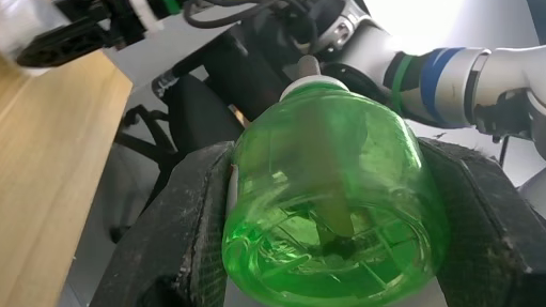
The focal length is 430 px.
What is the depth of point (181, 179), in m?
0.08
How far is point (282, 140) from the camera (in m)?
0.08
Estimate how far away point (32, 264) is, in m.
0.28
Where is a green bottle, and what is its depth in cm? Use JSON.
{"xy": [337, 230], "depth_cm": 7.3}
